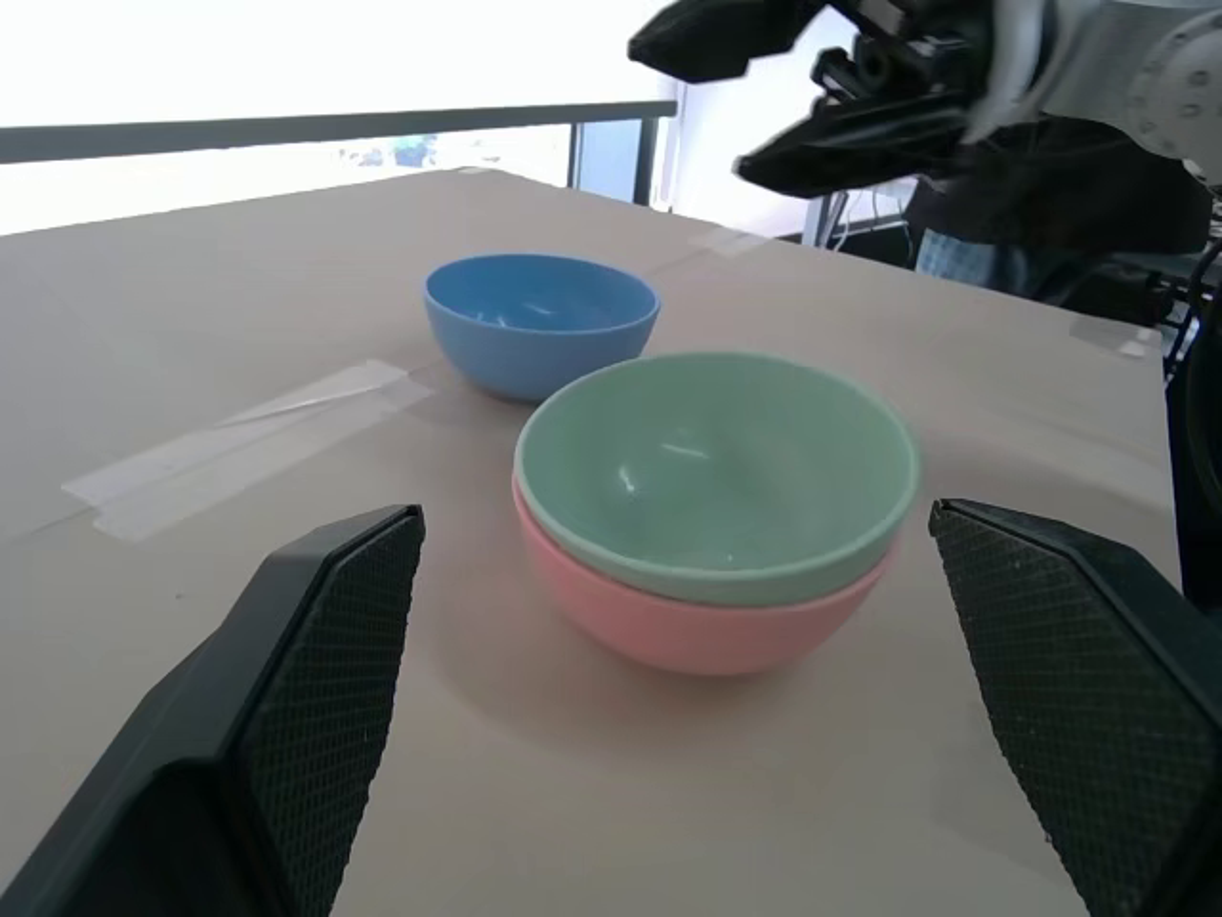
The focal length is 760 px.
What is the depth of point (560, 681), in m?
0.241
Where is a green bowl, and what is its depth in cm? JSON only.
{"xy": [715, 478], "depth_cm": 31.0}
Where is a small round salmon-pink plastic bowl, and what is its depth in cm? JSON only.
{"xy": [659, 631], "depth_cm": 21.9}
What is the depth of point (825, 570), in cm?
20.3
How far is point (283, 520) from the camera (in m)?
0.307
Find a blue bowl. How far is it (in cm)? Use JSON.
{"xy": [545, 300], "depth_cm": 46.8}
